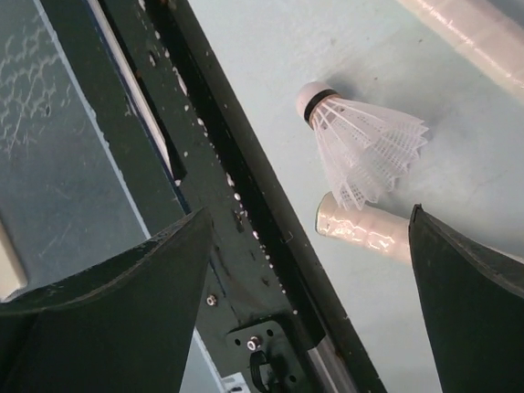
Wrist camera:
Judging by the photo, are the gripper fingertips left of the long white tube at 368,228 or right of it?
left
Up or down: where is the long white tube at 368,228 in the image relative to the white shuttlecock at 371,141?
down
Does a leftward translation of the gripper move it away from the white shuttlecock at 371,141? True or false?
True
